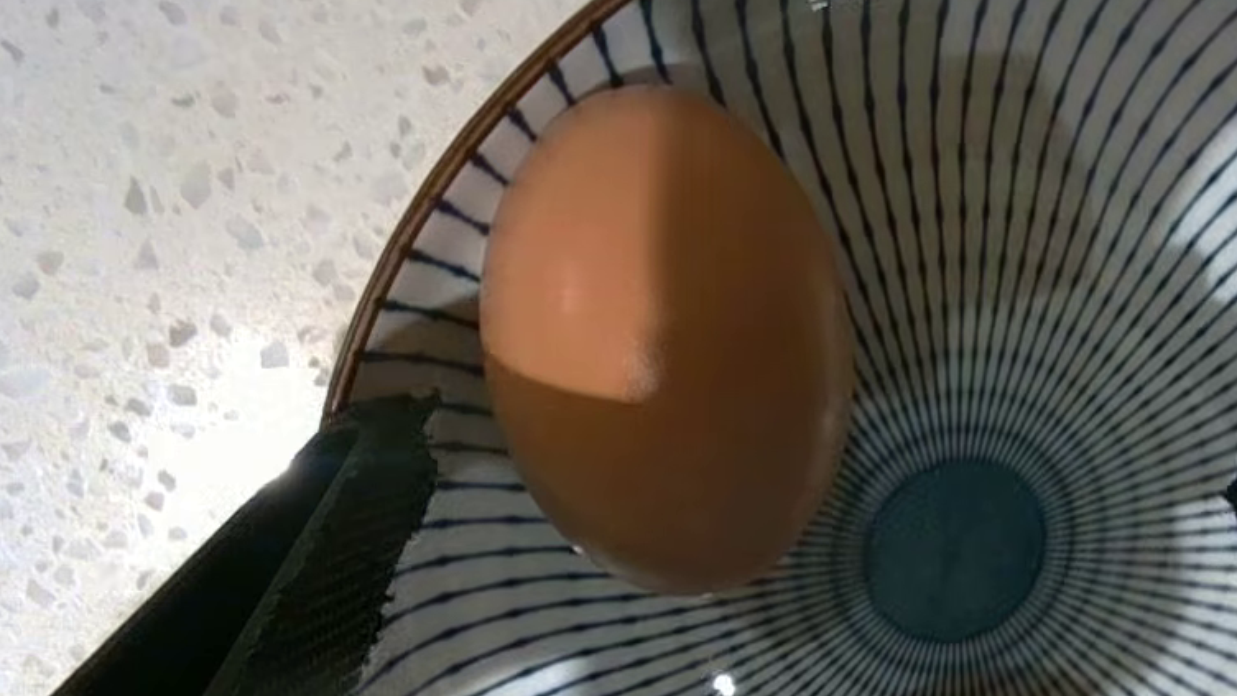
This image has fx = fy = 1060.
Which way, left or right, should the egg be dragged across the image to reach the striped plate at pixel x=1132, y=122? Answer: right
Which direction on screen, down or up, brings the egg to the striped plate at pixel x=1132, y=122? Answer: up
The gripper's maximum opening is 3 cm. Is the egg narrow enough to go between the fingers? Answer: No
